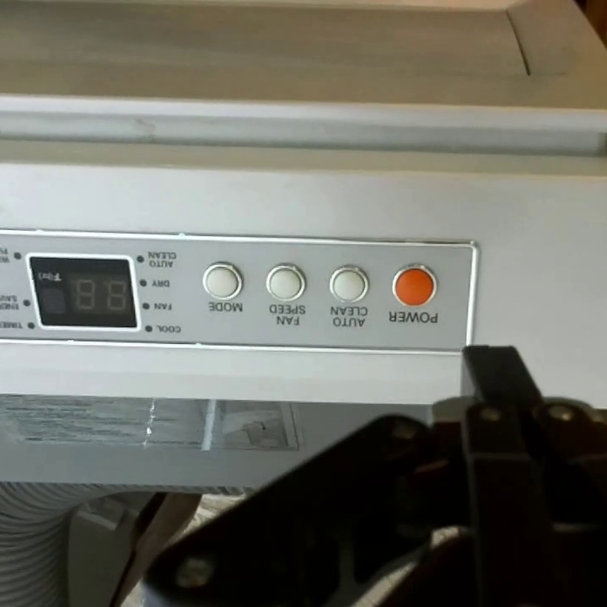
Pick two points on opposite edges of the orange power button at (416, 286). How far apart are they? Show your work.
True size ≈ 1.7 cm
Edges: (393, 286), (435, 286)
Size in pixels = 435 − 393 = 42 px
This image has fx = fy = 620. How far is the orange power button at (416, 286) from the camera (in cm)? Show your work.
Depth = focal length × true size / size in pixels = 620 × 1.7 / 42 = 25.1 cm
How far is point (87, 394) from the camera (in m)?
0.27
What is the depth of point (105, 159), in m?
0.24
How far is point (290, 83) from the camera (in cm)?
25.0
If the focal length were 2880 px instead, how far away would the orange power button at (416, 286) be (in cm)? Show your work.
Depth = focal length × true size / size in pixels = 2880 × 1.7 / 42 = 116.6 cm
